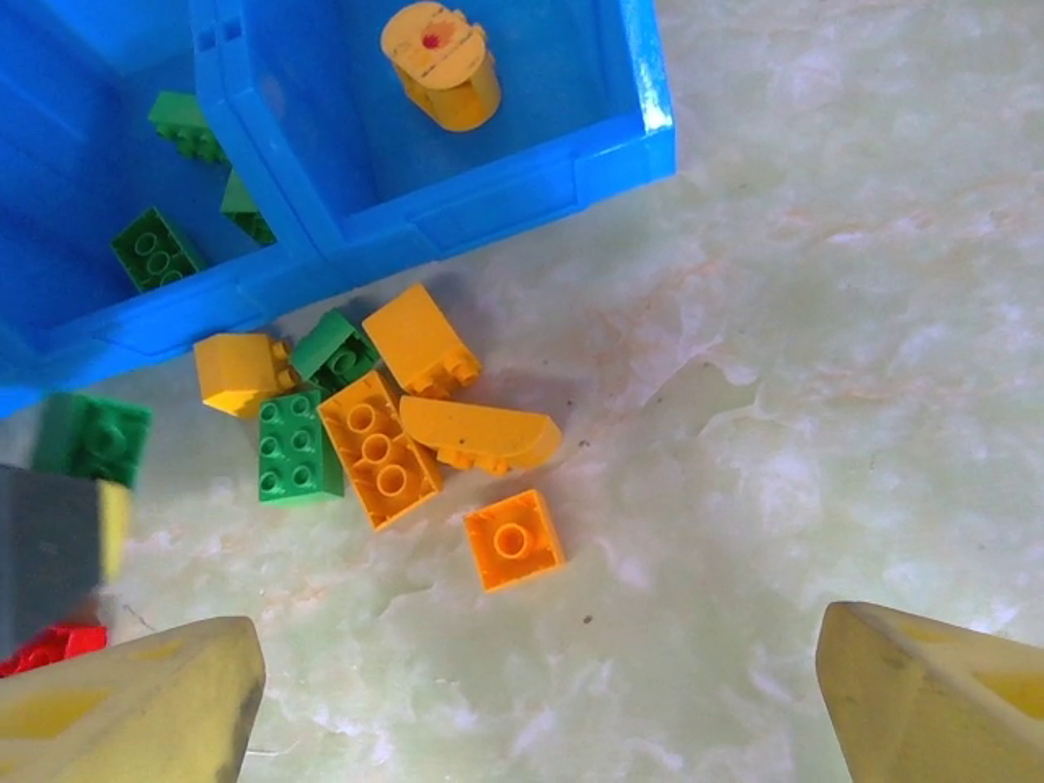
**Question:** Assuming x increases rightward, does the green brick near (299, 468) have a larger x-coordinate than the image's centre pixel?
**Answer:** no

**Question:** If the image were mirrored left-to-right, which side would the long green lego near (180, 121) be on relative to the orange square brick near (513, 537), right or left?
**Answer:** right

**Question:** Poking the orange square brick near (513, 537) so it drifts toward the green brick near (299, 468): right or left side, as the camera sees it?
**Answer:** right

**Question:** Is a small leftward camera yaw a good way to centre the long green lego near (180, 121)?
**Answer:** yes

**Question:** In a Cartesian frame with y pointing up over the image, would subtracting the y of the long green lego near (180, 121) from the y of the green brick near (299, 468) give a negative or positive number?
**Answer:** negative

